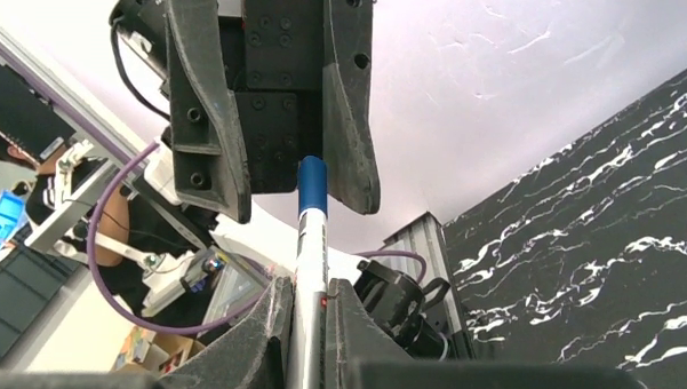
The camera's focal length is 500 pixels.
i need the depth for the marker at pixel x=310, y=241
Use millimetres. Return JSON. -> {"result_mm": 160}
What's the camera's distance to the surface at x=48, y=288 in millimetres? Return JSON. -> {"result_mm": 2355}
The surface at x=584, y=132 is how far from the camera in millimetres? Return JSON. -> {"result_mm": 718}
Estimate the camera's range to the surface at x=237, y=308. Use millimetres. Return JSON. -> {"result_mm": 1070}
